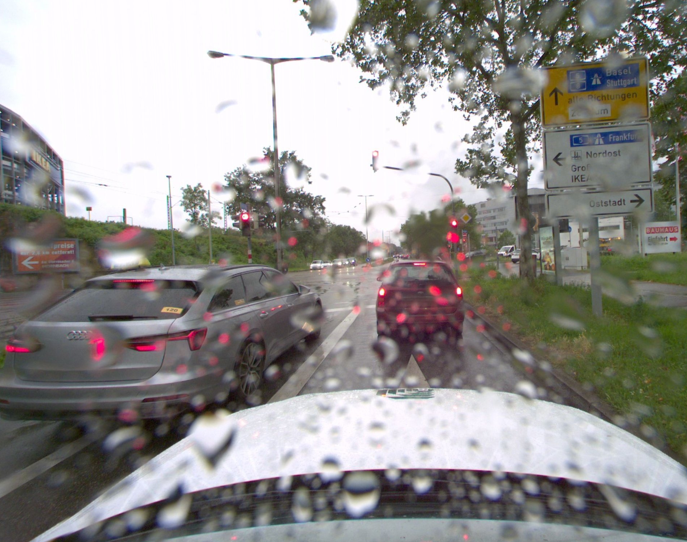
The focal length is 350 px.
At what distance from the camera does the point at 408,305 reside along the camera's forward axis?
6096 mm

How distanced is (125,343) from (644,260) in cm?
2186

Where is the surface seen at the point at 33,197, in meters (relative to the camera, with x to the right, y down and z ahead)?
(-58.75, -14.27, 78.90)

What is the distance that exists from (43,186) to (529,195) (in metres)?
103

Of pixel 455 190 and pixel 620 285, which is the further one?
pixel 455 190

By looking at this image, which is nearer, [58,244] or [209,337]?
[209,337]

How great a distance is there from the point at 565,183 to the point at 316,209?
6435 centimetres

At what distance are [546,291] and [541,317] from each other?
2.99 metres

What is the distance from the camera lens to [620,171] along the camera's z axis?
5.78 m

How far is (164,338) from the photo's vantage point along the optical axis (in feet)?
10.7

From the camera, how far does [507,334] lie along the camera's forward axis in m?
5.92

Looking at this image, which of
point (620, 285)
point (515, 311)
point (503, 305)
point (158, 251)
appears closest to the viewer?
point (515, 311)

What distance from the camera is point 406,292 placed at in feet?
20.1

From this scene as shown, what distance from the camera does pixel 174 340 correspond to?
10.6ft

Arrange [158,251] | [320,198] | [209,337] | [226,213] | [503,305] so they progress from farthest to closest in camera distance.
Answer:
[320,198], [226,213], [158,251], [503,305], [209,337]

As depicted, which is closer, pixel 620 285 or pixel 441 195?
pixel 620 285

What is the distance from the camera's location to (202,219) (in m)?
50.2

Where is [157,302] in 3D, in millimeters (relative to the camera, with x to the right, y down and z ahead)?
(-1557, 262, 3372)

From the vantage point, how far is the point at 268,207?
2537 inches

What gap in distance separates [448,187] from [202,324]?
1469cm

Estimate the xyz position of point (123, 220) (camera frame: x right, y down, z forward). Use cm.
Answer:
(-2493, -593, 4573)

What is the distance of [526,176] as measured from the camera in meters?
6.43

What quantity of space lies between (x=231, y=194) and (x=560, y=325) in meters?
63.5
